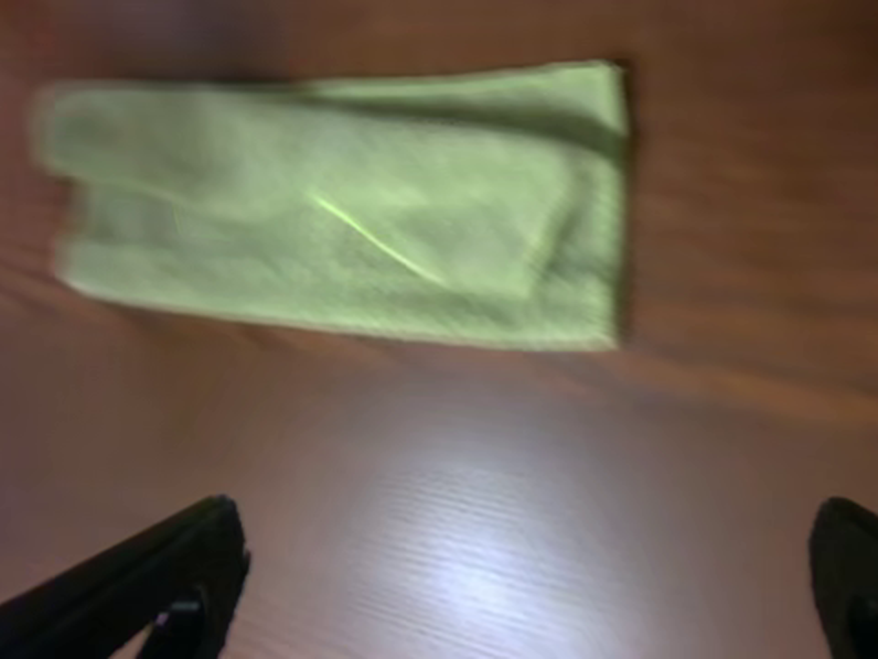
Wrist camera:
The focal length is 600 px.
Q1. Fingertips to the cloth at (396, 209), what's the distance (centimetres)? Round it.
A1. About 22 cm.

